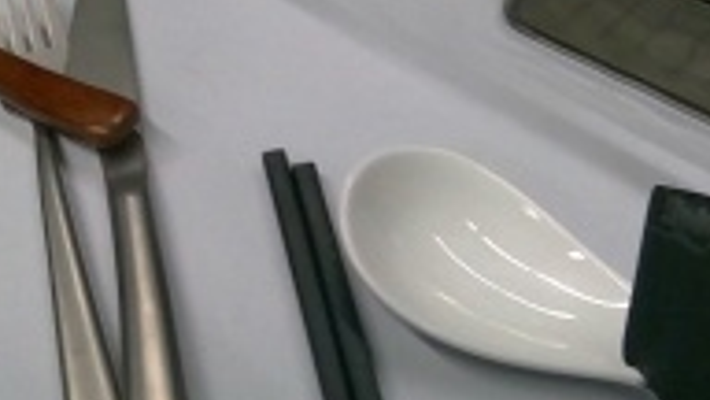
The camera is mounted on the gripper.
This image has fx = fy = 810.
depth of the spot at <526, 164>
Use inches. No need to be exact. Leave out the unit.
8
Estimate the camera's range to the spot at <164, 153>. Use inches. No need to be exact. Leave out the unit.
8
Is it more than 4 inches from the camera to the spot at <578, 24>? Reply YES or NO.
YES.
